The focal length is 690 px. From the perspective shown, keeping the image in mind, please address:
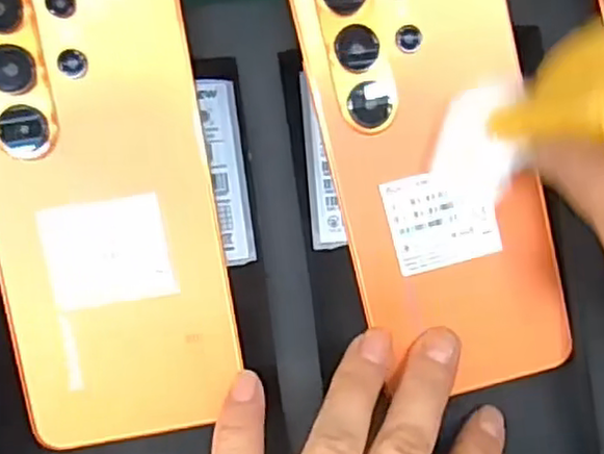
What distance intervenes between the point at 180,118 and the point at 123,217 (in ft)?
0.13

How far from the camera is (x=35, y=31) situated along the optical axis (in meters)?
0.26

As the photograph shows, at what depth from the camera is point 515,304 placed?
25.9cm

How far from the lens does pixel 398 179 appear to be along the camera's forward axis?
0.839 ft

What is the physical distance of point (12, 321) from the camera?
26.0 cm

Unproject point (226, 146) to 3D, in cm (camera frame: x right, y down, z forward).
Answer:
(-2.8, -3.1, 28.2)

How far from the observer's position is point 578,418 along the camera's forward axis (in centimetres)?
25.9

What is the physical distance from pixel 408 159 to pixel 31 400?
16.1cm

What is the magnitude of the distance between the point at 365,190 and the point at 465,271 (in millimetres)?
49

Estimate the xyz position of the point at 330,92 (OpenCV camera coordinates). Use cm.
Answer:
(1.2, -4.8, 25.5)

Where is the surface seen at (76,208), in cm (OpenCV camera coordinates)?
(-7.8, -0.5, 26.0)

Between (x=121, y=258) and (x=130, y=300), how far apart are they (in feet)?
0.05

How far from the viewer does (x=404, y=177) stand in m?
0.26

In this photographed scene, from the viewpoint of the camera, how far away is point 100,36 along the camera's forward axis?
0.844 feet

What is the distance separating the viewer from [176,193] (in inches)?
10.16

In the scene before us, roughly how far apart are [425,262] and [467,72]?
0.235 ft

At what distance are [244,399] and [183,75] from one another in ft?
0.38

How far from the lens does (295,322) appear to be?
251 millimetres
